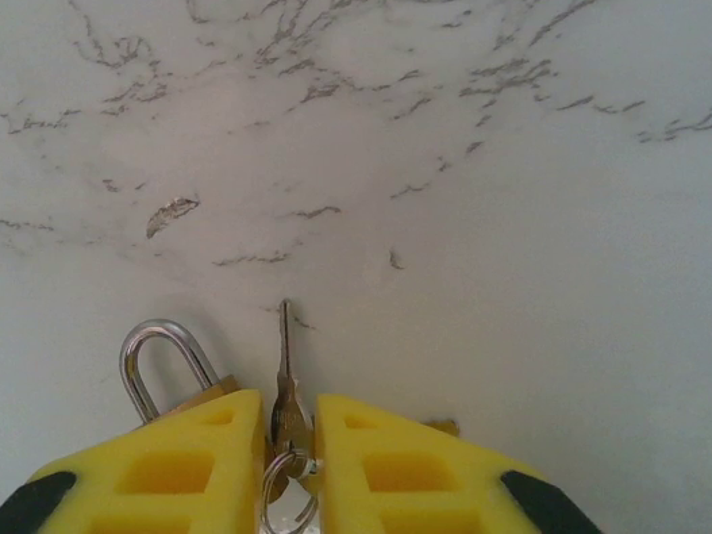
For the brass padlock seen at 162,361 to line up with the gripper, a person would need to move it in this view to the right.
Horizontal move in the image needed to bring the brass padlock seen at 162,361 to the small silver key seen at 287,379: right.
